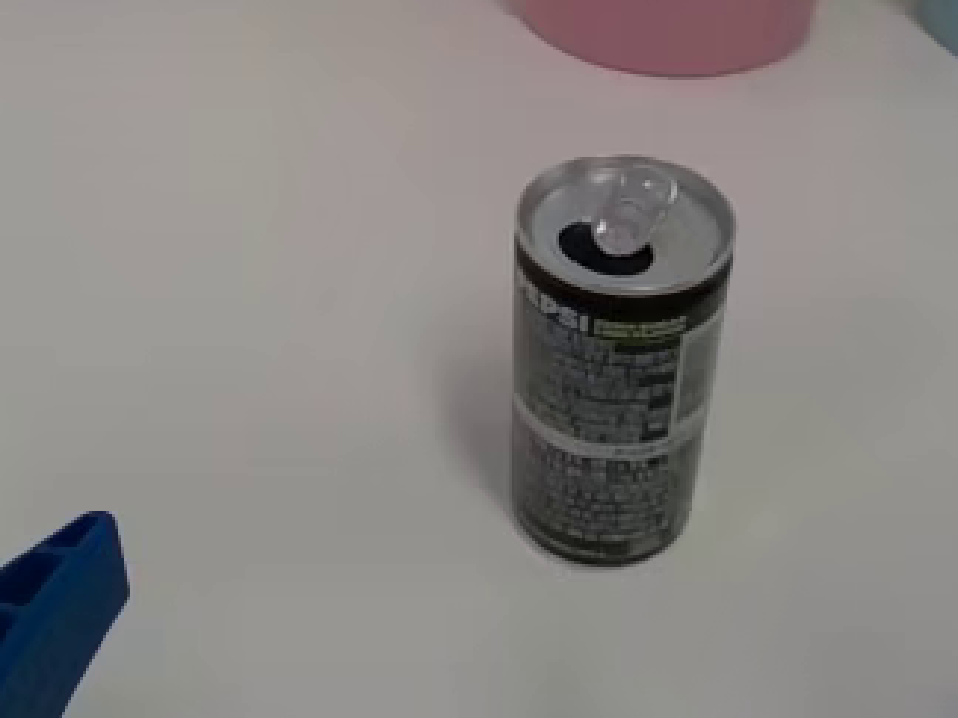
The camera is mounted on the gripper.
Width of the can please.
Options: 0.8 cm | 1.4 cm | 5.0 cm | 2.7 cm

5.0 cm

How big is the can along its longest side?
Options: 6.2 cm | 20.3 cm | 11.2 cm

11.2 cm

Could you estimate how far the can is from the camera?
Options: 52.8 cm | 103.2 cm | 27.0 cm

27.0 cm

